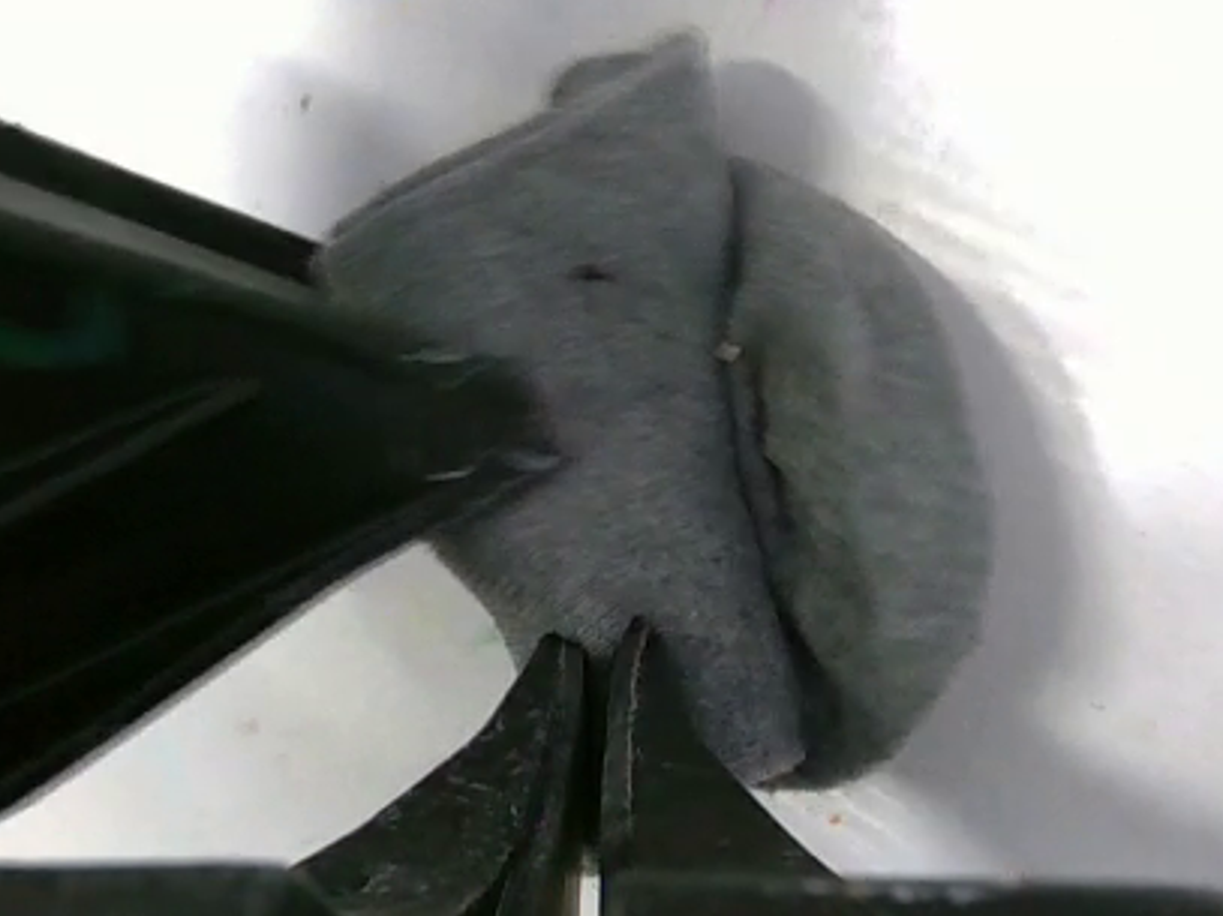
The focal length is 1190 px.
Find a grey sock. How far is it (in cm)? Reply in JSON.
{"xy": [767, 491], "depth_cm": 14.8}
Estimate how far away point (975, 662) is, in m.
0.15
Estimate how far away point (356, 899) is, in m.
0.07
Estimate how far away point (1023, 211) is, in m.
0.14
